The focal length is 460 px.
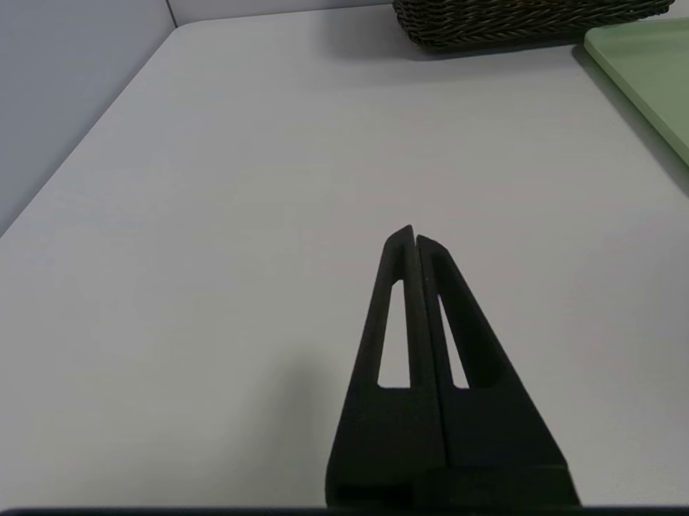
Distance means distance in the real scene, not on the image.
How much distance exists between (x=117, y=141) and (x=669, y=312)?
39.4 centimetres

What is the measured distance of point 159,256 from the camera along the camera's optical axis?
0.895 ft

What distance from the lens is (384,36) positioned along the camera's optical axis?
1.570ft

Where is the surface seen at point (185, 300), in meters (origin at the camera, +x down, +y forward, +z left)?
(0.022, 0.245, 0.082)

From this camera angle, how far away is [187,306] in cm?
24.2

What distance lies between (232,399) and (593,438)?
14.5cm

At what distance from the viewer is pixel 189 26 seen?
573mm

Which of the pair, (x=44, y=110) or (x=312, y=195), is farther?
(x=44, y=110)

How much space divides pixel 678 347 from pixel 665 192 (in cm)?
11.3

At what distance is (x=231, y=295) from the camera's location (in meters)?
0.244

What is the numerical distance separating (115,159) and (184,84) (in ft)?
0.415

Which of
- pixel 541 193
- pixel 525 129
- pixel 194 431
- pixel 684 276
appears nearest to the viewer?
pixel 194 431

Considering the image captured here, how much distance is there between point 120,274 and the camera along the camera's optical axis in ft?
0.873

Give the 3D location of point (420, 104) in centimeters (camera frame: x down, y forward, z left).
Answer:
(-12.2, 36.6, -6.1)

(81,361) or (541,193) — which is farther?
(541,193)

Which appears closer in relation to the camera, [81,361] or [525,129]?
[81,361]

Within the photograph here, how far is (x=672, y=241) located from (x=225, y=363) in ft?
0.763

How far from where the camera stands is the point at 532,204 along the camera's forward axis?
0.264 metres

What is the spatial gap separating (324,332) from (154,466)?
0.283 feet

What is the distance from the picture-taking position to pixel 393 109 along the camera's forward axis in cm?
36.5

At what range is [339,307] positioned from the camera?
8.95 inches

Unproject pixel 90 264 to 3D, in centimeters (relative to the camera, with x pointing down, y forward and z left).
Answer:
(0.4, 27.7, 14.7)

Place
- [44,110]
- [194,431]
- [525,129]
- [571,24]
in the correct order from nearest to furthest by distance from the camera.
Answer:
[194,431], [525,129], [44,110], [571,24]
